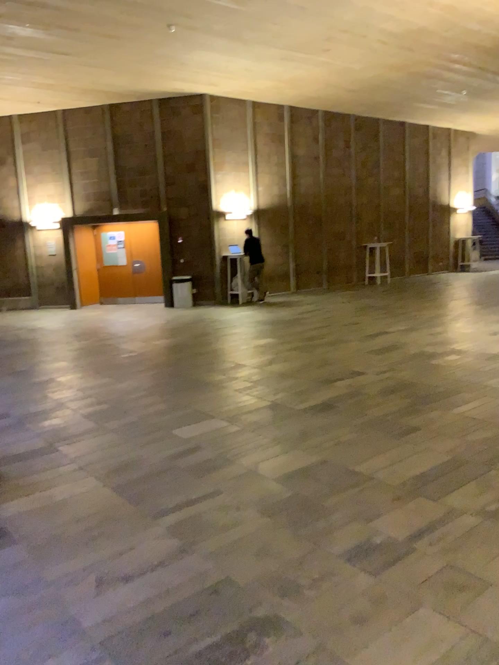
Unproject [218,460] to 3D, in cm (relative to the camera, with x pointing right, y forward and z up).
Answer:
(-20, 365, -89)

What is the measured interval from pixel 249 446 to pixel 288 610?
1747mm

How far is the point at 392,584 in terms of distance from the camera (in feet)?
7.44

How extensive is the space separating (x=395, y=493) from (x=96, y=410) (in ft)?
9.28

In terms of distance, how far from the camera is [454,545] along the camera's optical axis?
2.51m

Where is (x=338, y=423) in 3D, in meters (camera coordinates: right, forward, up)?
(0.69, 4.24, -0.75)

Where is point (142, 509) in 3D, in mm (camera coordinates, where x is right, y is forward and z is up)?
(-575, 3018, -1003)

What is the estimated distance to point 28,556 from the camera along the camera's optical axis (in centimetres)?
260

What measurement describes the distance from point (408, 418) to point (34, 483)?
2.71 meters

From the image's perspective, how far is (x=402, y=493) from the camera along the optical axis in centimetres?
304

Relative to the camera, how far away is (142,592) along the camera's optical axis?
7.51ft

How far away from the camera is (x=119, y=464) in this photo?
365cm

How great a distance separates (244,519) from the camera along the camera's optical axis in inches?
112

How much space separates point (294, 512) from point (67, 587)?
116 centimetres

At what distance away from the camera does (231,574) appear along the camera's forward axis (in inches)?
94.0

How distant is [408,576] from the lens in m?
2.31
